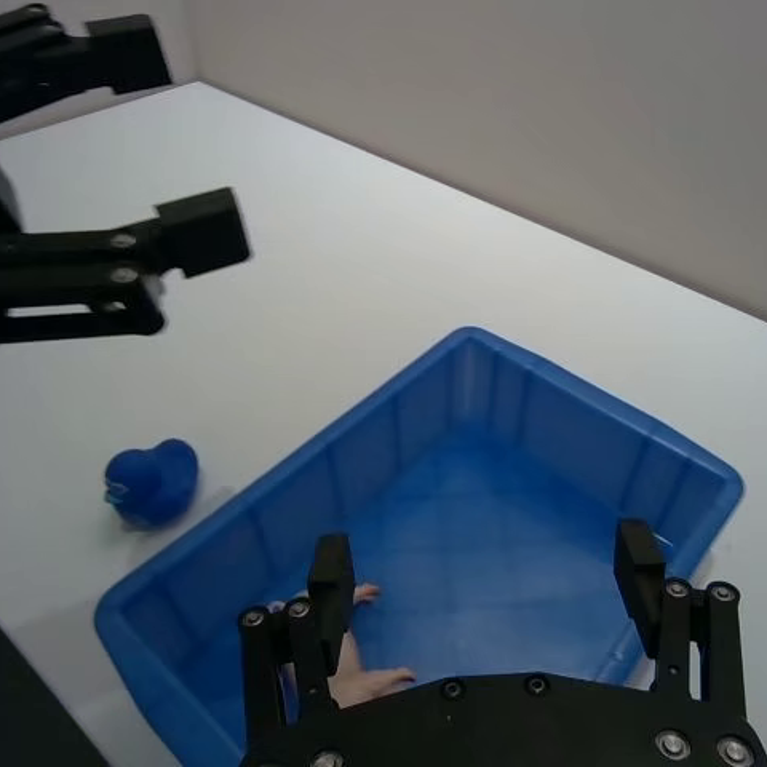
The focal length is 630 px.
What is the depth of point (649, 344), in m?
0.478
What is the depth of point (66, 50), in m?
0.176
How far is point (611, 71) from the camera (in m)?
0.481
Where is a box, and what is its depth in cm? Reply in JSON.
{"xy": [516, 416], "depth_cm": 38.0}
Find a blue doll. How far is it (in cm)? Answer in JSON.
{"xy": [154, 481], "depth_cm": 33.9}
